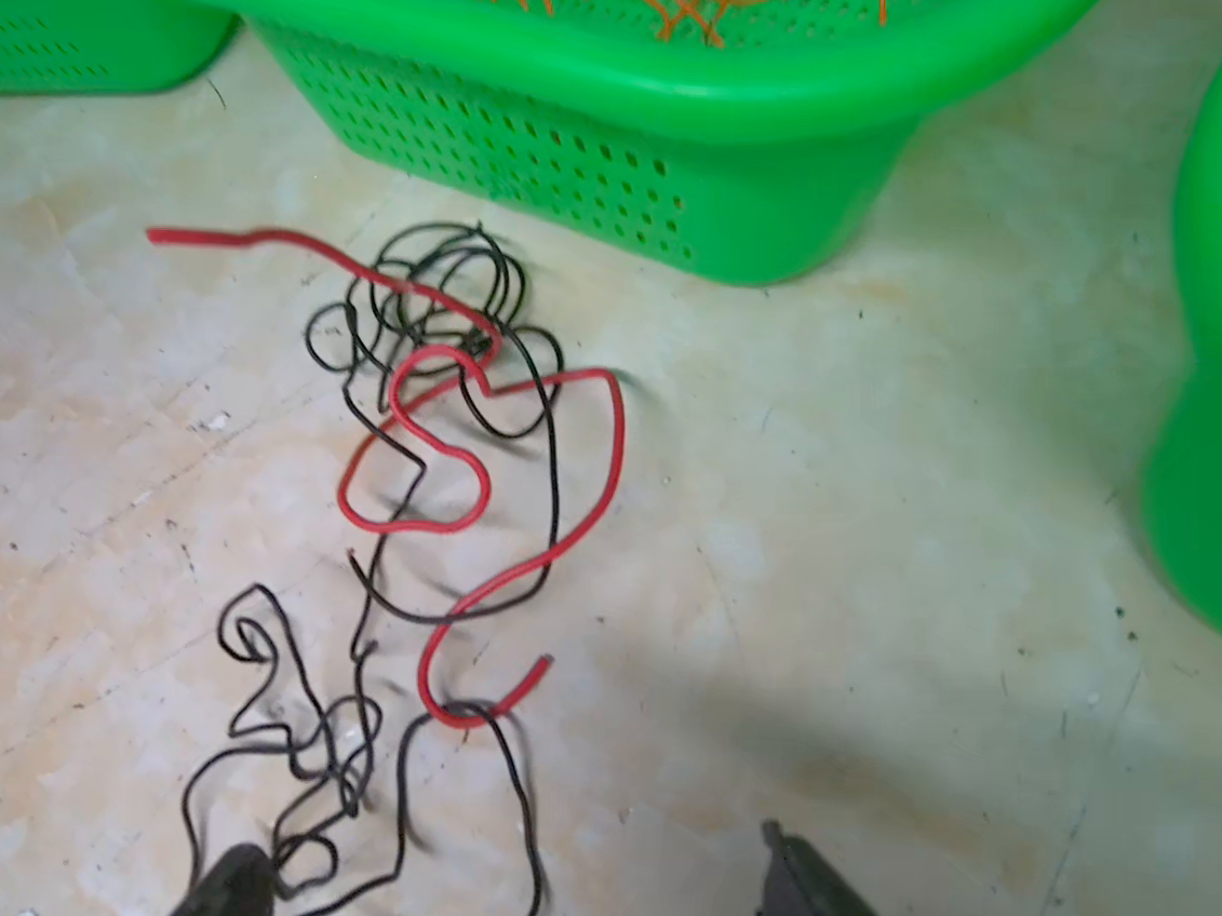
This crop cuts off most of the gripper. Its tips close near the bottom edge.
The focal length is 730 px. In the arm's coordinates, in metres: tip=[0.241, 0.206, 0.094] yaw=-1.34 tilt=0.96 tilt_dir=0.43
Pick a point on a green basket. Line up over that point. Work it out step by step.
Green basket: at (697, 197)
Where the gripper would land: (608, 903)
Error right in the picture ≈ 0.038 m
Error up in the picture ≈ 0.148 m
Picture right, in the arm's axes = (cos(yaw), sin(yaw)) = (cos(-1.34), sin(-1.34)) = (0.229, -0.973)
Picture up, in the arm's axes = (-sin(yaw), cos(yaw)) = (0.973, 0.229)
Move = error right × picture right + error up × picture up = 0.038 × (0.229, -0.973) + 0.148 × (0.973, 0.229) = (0.153, -0.003) m
Goal = tip + move = (0.241, 0.206) + (0.153, -0.003) = (0.394, 0.203) m
Distance to move = √(0.153² + (-0.003)²) = 0.153 m
Lined up before moving (within 0.02 m)? 0.153 ≥ 0.02, so no
